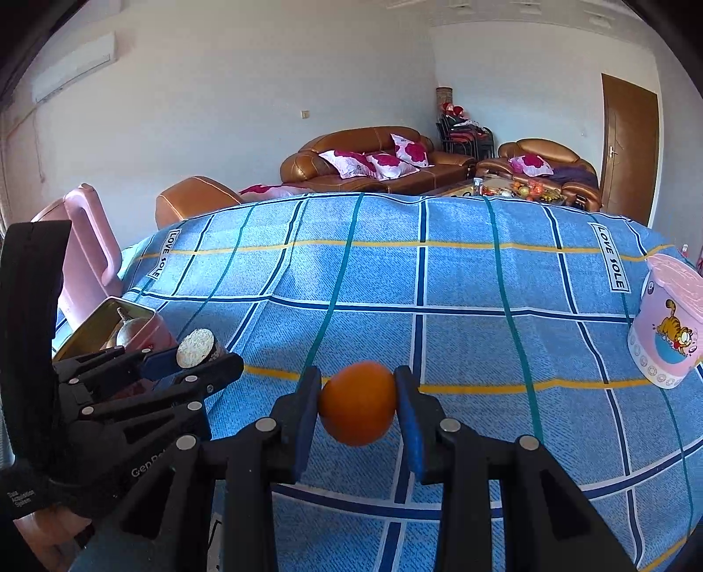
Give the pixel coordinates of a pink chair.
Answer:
(90, 247)

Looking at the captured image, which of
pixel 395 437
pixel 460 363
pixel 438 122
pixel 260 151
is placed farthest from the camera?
pixel 438 122

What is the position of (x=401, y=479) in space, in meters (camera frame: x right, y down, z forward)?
(0.025, 0.094, 0.120)

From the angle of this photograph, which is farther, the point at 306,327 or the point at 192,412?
the point at 306,327

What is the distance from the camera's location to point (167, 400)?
96mm

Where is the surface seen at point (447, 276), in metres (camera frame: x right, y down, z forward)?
(0.088, -0.025, 0.246)

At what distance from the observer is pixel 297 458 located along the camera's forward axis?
6.6 cm

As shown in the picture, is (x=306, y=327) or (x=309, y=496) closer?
(x=309, y=496)

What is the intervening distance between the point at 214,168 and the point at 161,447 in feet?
7.97

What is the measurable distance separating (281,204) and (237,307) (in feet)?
0.52

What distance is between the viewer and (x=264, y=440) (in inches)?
2.66

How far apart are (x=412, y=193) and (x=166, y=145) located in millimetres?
2146

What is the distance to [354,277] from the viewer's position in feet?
0.86

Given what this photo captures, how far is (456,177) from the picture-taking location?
257.0cm

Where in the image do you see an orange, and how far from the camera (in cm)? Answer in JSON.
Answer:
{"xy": [358, 403], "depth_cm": 10.0}

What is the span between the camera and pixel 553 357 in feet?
0.52

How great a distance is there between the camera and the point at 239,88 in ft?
5.37

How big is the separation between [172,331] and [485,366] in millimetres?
301

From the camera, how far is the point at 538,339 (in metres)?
0.18
